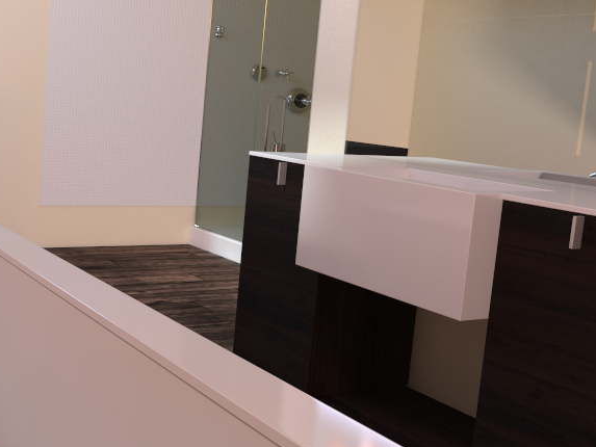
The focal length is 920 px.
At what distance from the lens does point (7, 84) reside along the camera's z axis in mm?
5286

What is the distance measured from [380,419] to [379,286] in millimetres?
463

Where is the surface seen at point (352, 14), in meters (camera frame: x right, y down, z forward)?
(0.17, -0.68, 2.98)

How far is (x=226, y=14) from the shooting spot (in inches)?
227

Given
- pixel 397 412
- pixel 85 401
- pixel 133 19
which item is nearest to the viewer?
pixel 85 401

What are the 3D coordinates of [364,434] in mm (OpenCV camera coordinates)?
(73, 232, 1028)

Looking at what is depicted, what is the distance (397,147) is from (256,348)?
74 centimetres

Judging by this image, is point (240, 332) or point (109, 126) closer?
point (240, 332)

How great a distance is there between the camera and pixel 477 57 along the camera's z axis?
2.49m

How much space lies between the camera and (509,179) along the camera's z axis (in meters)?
2.38

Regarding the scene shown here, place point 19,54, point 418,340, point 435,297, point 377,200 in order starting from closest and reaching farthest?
point 435,297 → point 377,200 → point 418,340 → point 19,54

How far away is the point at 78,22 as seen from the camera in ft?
17.9

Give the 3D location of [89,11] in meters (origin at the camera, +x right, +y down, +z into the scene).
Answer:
(-1.26, -1.28, 5.49)

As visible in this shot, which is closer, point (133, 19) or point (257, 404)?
point (257, 404)

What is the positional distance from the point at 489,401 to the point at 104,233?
4.15 m

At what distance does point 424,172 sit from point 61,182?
3.58m

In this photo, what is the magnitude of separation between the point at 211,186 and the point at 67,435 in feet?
14.5

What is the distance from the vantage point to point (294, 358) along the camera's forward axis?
8.50 feet

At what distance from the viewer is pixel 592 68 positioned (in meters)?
2.19

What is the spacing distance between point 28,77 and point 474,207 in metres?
4.05

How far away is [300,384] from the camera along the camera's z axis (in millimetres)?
2575

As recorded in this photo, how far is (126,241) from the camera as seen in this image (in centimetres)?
588

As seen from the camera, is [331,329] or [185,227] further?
[185,227]
